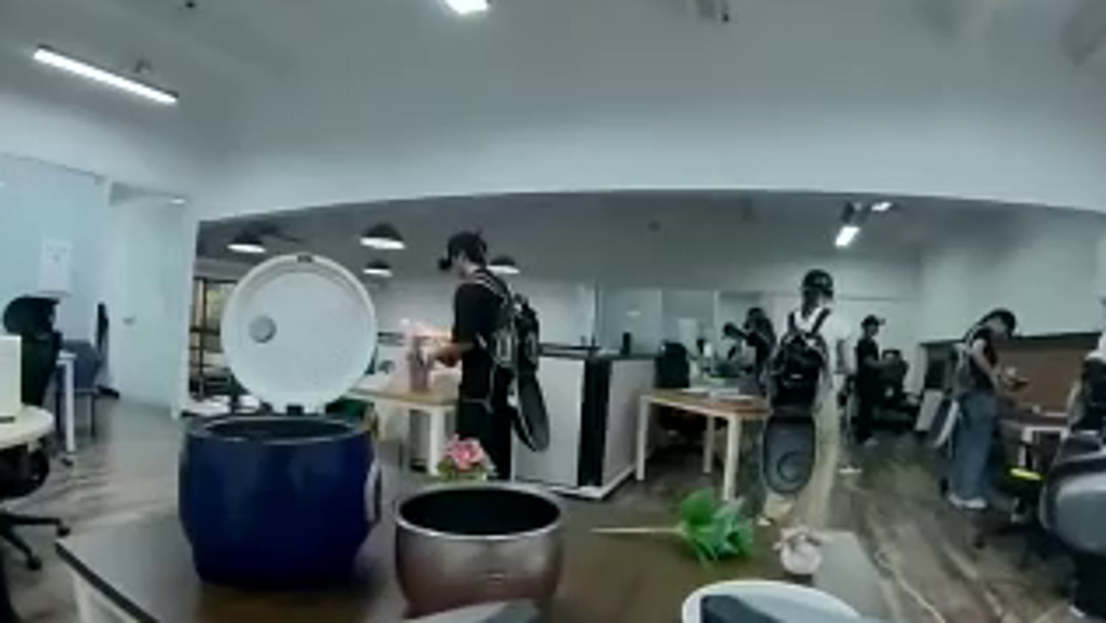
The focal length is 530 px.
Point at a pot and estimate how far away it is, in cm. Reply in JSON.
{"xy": [481, 547], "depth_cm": 53.8}
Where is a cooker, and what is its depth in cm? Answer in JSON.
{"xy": [281, 495], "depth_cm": 60.1}
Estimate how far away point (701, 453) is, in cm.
510.1
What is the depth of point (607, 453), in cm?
353.0
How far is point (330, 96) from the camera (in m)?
4.17
